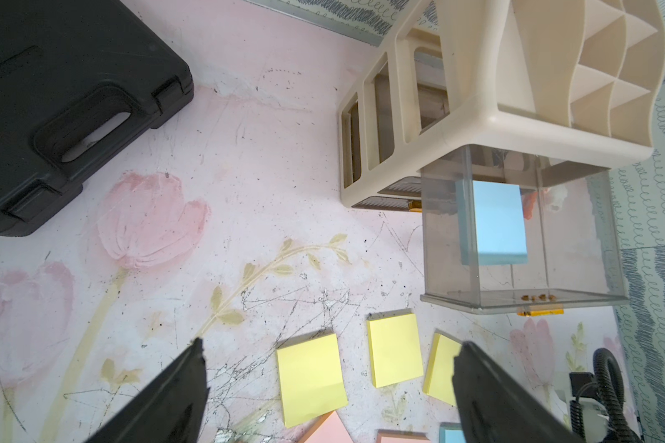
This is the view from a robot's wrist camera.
If this image were displayed mirrored, would the part of the black case at pixel (49, 58) show up on the right or left half? -> right
Right or left: which direction should I push the black case at pixel (49, 58) to widen its gap from the photo's centre line? -> left
